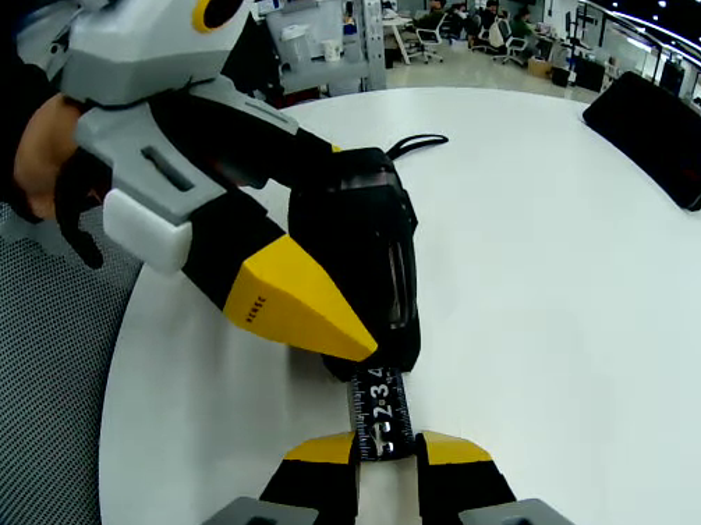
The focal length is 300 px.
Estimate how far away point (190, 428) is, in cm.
13.0
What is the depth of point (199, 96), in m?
0.096
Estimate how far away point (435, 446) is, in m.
0.091
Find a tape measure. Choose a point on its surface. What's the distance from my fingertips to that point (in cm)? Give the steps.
Where the fingertips would meet: at (388, 430), depth ≈ 12.5 cm
Tape measure: at (385, 433), depth ≈ 11.1 cm
Forward = object depth - fingertip depth = 11.1 - 12.5 = -1.4 cm
Right of the fingertips ≈ -0.2 cm
Down from the fingertips ≈ -0.5 cm
Total distance = sqrt(forward^2 + right^2 + down^2) = sqrt((-1.4)^2 + (-0.2)^2 + (-0.5)^2) = 1.5 cm
